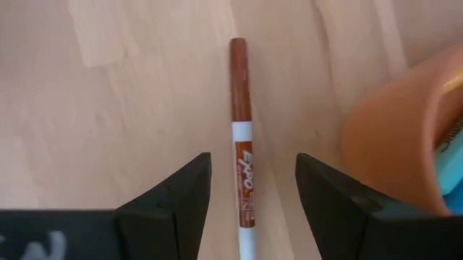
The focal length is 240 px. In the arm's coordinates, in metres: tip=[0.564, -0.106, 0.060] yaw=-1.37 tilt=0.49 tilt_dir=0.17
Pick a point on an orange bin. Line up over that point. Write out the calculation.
Orange bin: at (405, 137)
Going straight down, the gripper lands at: (250, 168)
Offset right in the image ≈ 0.047 m
Offset up in the image ≈ 0.012 m
Image right, in the arm's axes = (cos(yaw), sin(yaw)) = (cos(-1.37), sin(-1.37)) = (0.199, -0.980)
Image up, in the arm's axes = (-sin(yaw), cos(yaw)) = (0.980, 0.199)
Move = offset right * image right + offset up * image up = 0.047 * (0.199, -0.980) + 0.012 * (0.980, 0.199) = (0.021, -0.044) m
Target = tip + move = (0.564, -0.106) + (0.021, -0.044) = (0.585, -0.150) m
Distance to move = sqrt(0.021^2 + (-0.044)^2) = 0.049 m
Lined up before moving (within 0.02 m)? 0.049 >= 0.02, so no
